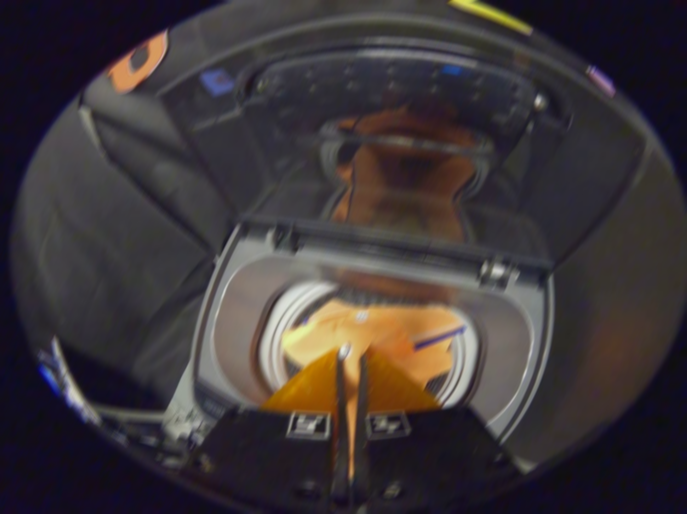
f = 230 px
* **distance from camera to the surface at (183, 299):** 91.0 cm
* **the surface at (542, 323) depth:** 15.9 cm
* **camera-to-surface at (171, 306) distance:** 85.2 cm
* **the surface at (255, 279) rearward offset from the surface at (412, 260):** 3.5 cm
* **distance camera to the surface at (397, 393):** 9.5 cm
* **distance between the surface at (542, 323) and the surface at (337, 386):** 21.5 cm
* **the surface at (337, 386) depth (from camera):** 10.4 cm
